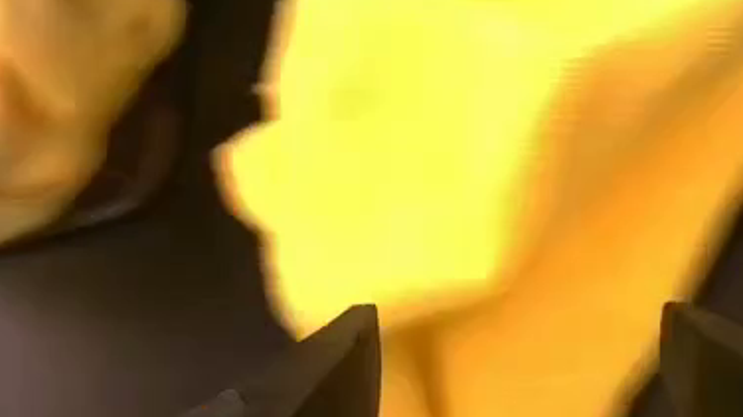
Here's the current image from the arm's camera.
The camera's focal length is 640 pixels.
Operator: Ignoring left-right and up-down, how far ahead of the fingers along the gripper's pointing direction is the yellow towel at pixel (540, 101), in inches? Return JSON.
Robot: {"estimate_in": 1.9}
